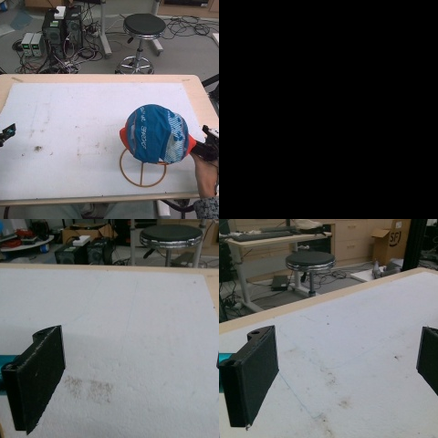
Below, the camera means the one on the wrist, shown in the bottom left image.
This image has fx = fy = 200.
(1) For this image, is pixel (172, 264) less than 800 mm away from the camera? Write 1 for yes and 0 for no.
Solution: 0
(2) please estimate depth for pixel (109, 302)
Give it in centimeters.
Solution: about 32.1 cm
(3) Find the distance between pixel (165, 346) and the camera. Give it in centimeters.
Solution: about 23.2 cm
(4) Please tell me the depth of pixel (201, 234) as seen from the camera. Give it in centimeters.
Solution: about 93.8 cm
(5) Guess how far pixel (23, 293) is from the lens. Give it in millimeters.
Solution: about 371 mm
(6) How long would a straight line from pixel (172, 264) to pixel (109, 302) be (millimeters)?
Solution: about 1973 mm
